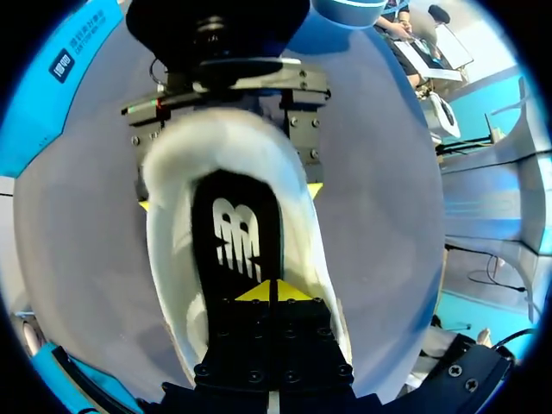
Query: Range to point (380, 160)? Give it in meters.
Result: about 0.198m
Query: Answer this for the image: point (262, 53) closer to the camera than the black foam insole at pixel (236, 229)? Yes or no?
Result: yes
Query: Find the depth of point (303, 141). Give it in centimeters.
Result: about 10.4cm
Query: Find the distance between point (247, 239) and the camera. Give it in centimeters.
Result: about 11.6cm
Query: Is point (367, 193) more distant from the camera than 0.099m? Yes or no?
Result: yes
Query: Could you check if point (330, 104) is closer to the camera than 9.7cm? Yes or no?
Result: no
